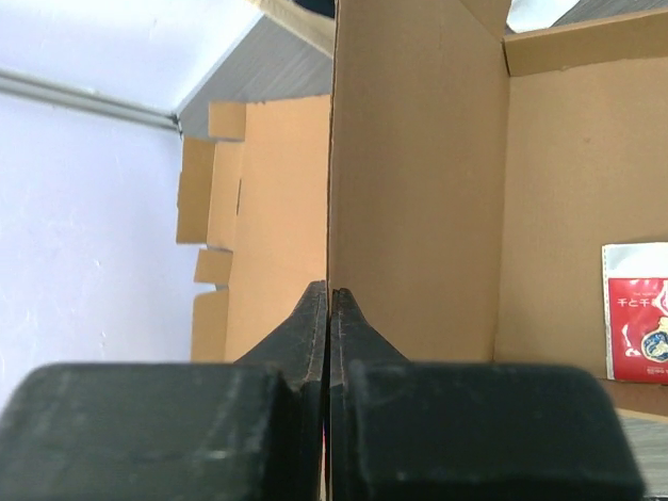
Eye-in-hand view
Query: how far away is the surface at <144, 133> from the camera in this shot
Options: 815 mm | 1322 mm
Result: 815 mm
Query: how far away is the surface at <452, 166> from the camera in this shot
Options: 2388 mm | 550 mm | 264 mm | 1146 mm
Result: 264 mm
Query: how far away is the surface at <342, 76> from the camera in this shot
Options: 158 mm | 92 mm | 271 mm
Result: 158 mm
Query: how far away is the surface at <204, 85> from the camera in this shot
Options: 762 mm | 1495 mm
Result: 762 mm
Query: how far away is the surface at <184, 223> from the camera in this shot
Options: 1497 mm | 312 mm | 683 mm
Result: 683 mm
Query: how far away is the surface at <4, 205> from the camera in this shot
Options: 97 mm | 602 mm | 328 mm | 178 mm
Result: 602 mm
